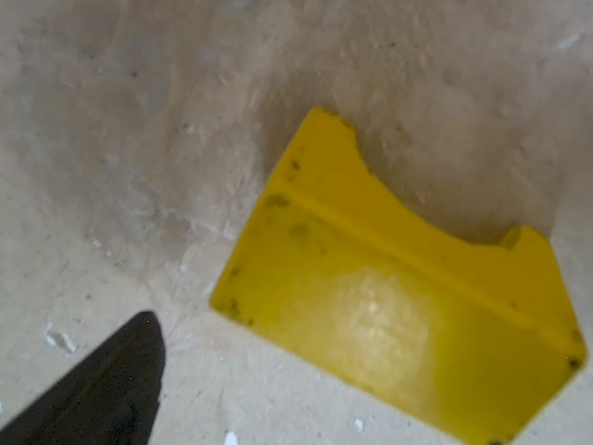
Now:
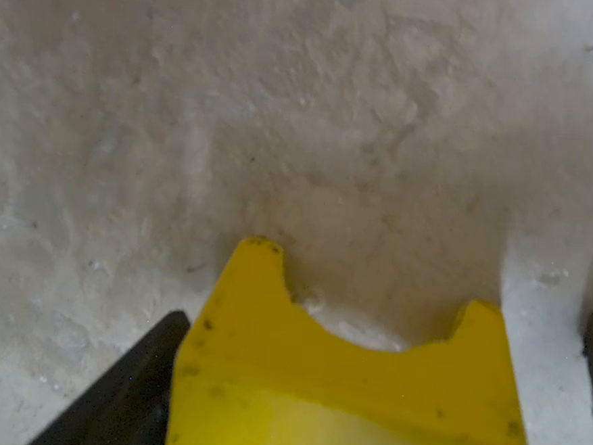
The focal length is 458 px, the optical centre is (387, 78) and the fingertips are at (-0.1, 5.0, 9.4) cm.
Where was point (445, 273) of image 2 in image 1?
[553, 201]
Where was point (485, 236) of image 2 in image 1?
out of view
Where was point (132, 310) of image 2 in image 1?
[216, 184]
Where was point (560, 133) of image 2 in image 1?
out of view
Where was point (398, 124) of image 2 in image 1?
[555, 36]
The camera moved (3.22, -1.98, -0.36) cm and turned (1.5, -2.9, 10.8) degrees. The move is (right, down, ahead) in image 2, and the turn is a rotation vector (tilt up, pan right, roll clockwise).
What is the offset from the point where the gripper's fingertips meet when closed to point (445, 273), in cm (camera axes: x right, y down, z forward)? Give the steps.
In image 1: (553, 201)
Lens distortion: small
Corrected for the turn = (553, 201) rotated by (-1.5, 2.9, -10.8) degrees = (603, 180)
Parallax in x = 603 − 445 = 158 px
Pixels from centre = 603 − 387 = 216 px
Depth = (focal length × move right − pixels from centre × move ahead) ÷ parallax = (458 × 3.22 − 216 × (-0.36)) ÷ 158 = (1474.76 − (-77.76)) ÷ 158 = 1552.52 ÷ 158 = 9.8 cm
Right of the camera ≈ 1.2 cm
Down from the camera ≈ 3.9 cm
Offset = (right, down, depth) − fingertips = (1.2, 3.9, 9.8) − (-0.1, 5.0, 9.4) = (1.3, -1.1, 0.4) cm
Would closing now pinch that exact spot? maybe
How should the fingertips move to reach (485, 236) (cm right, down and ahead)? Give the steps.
In image 1: out of view, so can't triangulate
Depth by eye ≈ 9.4 cm
Right of the camera ≈ 2.0 cm
Down from the camera ≈ 3.1 cm
Offset = (right, down, depth) − fingertips = (2.0, 3.1, 9.4) − (-0.1, 5.0, 9.4) = (2.1, -1.9, 0.0) cm
Would closing now pinch that exact spot? maybe
